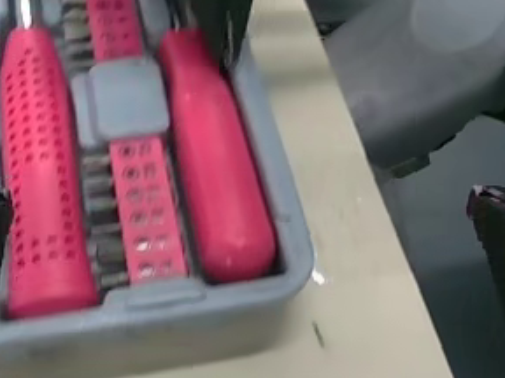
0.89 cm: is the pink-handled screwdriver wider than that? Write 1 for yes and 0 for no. 1
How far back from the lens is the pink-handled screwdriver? around 20.6 cm
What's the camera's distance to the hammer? around 20.5 cm
